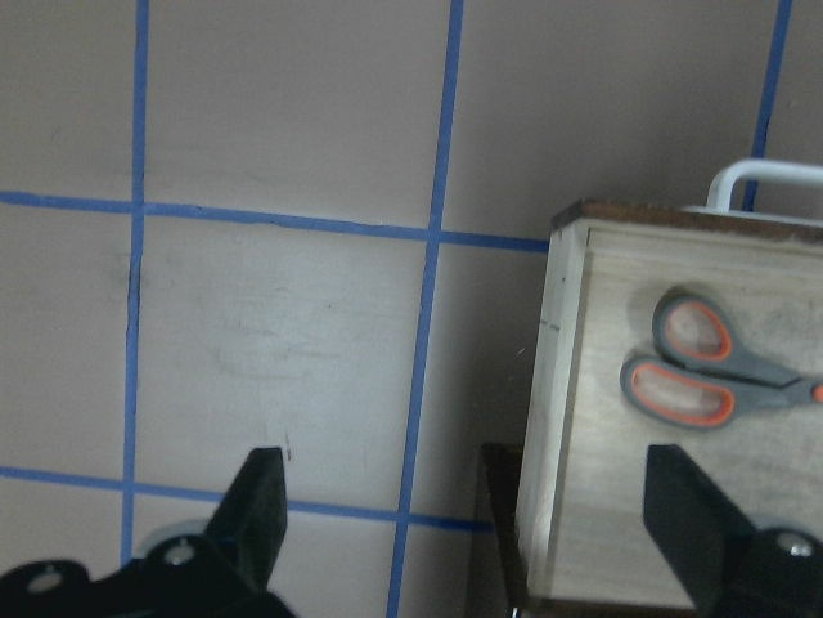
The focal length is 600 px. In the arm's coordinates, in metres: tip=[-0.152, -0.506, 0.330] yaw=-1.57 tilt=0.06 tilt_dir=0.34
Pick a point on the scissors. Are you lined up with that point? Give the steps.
Scissors: pixel (707, 379)
Spot straight below the gripper: (454, 293)
Offset right in the image ≈ 0.149 m
Offset up in the image ≈ -0.037 m
Image right, in the arm's axes = (cos(yaw), sin(yaw)) = (cos(-1.57), sin(-1.57)) = (0.001, -1.000)
Image up, in the arm's axes = (-sin(yaw), cos(yaw)) = (1.000, 0.001)
Move = offset right * image right + offset up * image up = 0.149 * (0.001, -1.000) + (-0.037) * (1.000, 0.001) = (-0.037, -0.149) m
Target = tip + move = (-0.152, -0.506) + (-0.037, -0.149) = (-0.189, -0.655) m
Distance to move = sqrt((-0.037)^2 + (-0.149)^2) = 0.154 m
Lined up (within 0.02 m)? 0.154 >= 0.02, so no
